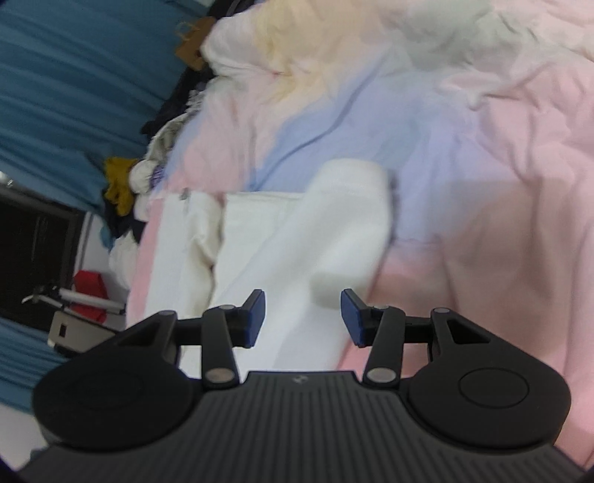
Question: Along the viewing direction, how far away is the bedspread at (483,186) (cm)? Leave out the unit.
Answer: 16.0

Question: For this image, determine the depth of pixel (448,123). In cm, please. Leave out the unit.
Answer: 18.6

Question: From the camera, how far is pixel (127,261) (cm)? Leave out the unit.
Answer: 103.4

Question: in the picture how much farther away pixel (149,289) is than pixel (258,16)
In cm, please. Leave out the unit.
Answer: 13.3

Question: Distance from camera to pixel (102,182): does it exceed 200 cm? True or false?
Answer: False

